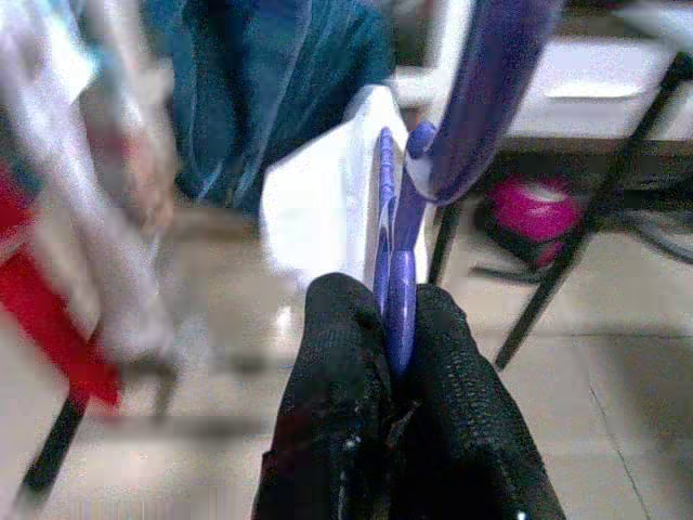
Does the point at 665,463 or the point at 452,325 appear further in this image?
the point at 665,463

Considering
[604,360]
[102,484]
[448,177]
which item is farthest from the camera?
[604,360]

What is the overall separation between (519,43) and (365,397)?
0.054 m

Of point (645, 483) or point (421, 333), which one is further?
point (645, 483)

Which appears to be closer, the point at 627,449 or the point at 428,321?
the point at 428,321

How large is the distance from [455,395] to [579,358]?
3.480 feet

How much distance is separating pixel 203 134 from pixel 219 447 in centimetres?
62.7

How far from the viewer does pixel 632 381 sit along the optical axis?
3.112ft

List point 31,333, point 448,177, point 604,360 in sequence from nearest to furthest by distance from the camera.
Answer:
point 448,177
point 31,333
point 604,360

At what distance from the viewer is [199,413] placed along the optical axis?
2.721 feet

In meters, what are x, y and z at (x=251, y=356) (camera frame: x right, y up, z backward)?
(-0.198, -0.210, -0.904)

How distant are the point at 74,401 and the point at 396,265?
37.58 inches

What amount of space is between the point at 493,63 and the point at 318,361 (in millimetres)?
50

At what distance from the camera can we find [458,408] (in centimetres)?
5.9

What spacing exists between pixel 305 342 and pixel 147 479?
84.2cm

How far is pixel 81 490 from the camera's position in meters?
0.724

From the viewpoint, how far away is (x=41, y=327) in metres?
0.531

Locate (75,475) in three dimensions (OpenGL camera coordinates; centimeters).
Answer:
(-46.2, -37.2, -74.0)

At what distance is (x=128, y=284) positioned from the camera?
49.4 centimetres

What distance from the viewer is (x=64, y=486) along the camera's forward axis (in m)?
0.727

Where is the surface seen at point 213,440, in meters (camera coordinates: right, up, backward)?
(-0.247, -0.341, -0.806)

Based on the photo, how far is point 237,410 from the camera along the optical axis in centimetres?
83.8

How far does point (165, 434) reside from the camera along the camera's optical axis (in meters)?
0.795
